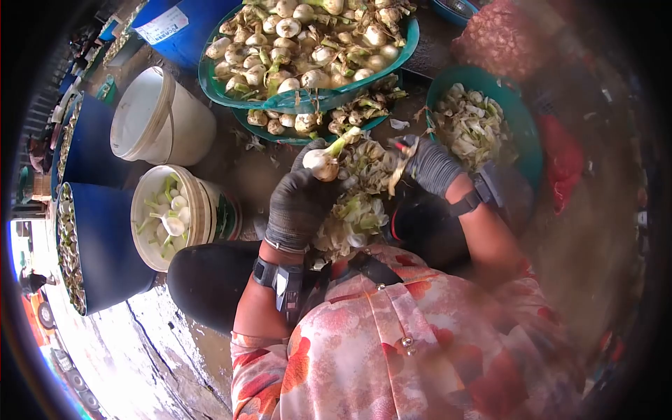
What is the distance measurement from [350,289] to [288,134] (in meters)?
0.461

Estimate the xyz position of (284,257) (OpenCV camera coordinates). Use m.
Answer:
(-0.074, 0.061, 0.294)

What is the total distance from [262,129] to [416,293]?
0.571m

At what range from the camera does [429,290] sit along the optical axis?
227 millimetres

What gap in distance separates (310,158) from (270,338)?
271 millimetres

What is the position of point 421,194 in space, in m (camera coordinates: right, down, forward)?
(0.240, -0.055, 0.585)

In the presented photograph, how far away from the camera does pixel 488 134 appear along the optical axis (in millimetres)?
562

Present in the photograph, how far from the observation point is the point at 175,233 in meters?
0.441

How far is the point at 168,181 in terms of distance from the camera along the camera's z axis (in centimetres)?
51.9

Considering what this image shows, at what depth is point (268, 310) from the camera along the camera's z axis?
0.275 m

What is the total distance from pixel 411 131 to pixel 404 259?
0.542 metres

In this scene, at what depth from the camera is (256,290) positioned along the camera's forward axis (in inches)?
11.23

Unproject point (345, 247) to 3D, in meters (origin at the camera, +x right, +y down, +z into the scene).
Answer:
(0.027, 0.108, 0.691)

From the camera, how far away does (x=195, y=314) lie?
0.883 ft

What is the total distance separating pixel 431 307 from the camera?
20.4 cm

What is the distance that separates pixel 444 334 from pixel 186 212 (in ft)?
2.014

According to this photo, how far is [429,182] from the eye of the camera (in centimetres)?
30.7

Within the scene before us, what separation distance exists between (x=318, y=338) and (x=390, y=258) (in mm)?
204
